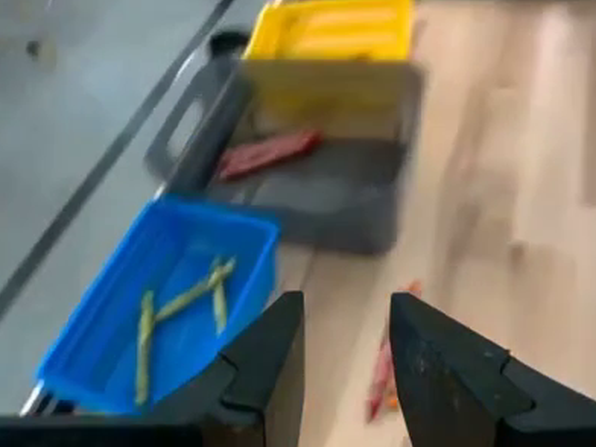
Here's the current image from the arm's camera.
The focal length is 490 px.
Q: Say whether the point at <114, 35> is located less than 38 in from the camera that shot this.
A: no
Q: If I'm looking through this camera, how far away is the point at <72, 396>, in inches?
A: about 11.7 in
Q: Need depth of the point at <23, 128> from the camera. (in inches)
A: about 81.0 in
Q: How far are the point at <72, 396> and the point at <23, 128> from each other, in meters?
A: about 2.090 m
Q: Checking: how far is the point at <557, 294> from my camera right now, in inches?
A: about 12.9 in
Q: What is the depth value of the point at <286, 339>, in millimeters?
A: about 79 mm
